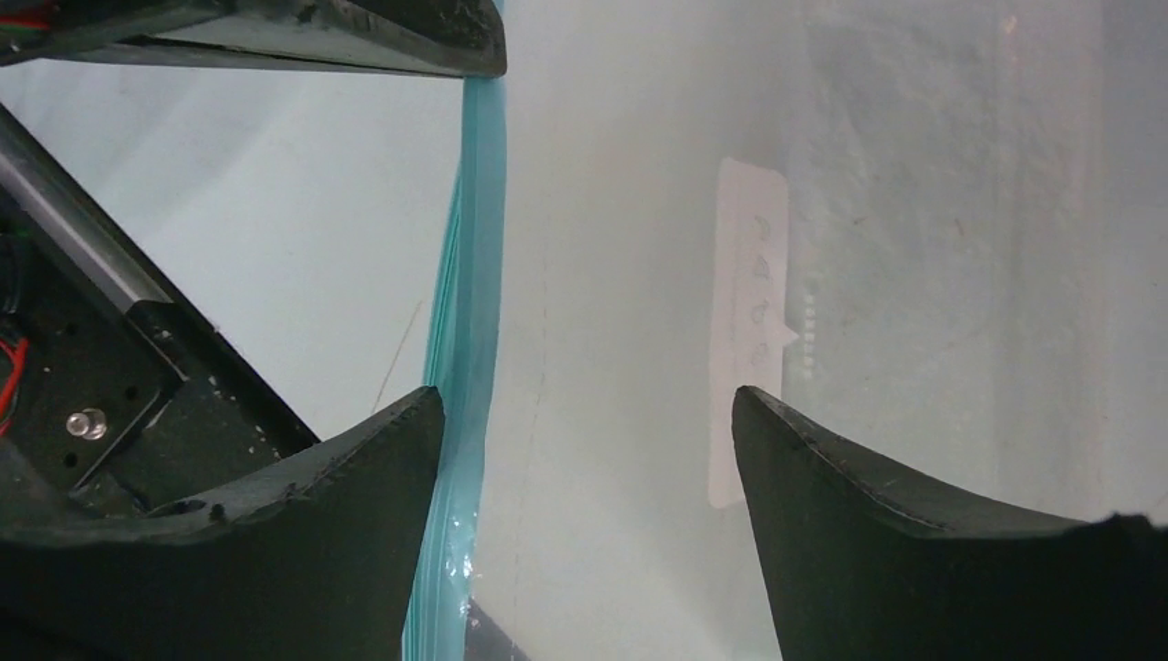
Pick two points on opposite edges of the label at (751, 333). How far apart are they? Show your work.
True span ≈ 3.4 cm
Endpoints: (712, 332), (798, 336)
Span in the image = √((798 - 712)² + (336 - 332)²) = 86 px
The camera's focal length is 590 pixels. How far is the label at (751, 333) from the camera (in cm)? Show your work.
Distance from the camera = focal length × true span / span in the image = 590 × 3.4 / 86 = 23.3 cm
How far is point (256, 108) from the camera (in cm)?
25.9
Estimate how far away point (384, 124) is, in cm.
25.3
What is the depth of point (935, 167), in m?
0.228
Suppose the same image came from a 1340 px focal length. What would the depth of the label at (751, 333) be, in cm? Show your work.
Distance from the camera = focal length × true span / span in the image = 1340 × 3.4 / 86 = 53.0 cm
